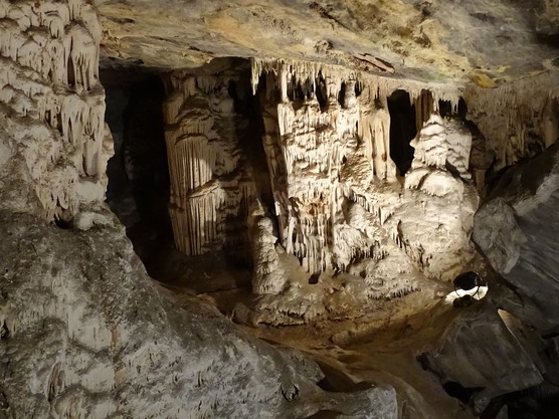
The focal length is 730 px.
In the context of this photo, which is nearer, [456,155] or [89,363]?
[89,363]

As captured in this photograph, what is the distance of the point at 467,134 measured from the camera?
37.5 feet

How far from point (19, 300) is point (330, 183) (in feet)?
22.2

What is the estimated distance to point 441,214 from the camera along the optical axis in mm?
11140

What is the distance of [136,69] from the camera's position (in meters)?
12.3

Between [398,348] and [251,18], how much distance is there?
482 cm

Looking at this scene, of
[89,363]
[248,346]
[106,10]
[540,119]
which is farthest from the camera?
[540,119]

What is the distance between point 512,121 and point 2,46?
315 inches

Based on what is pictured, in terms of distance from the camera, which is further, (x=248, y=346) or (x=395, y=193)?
(x=395, y=193)

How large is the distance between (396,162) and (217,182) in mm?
3326

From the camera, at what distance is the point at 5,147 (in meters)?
5.44

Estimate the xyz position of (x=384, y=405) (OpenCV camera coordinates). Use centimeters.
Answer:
(106, 198, 737)

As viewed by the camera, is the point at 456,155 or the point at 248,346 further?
the point at 456,155

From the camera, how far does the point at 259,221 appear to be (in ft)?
38.3

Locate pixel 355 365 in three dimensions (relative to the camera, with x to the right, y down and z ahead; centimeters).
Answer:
(92, 188, 883)

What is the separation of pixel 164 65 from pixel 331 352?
544 centimetres

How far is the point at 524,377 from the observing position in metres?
9.90

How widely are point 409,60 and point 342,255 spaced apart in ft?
10.2

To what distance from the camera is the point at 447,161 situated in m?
11.4

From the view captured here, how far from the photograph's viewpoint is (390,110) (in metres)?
13.2

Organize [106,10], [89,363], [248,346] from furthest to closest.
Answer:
[106,10], [248,346], [89,363]

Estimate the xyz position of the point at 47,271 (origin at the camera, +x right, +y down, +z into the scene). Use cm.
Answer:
(-167, 45, 533)

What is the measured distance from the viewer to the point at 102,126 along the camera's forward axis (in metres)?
6.55
